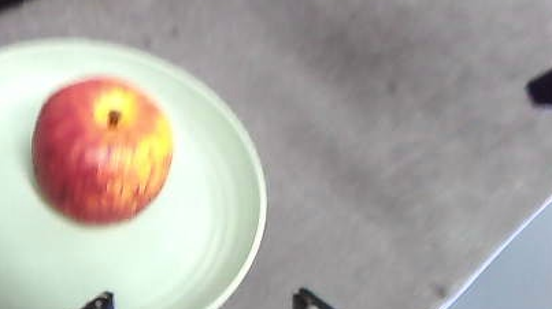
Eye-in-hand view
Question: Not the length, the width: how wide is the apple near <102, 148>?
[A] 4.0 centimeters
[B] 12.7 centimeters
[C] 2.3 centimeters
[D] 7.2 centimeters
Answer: [D]

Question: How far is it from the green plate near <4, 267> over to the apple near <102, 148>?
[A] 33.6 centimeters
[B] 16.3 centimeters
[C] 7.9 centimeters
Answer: [C]

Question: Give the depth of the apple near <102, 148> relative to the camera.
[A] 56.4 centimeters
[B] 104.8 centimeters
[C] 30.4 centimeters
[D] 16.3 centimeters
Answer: [C]

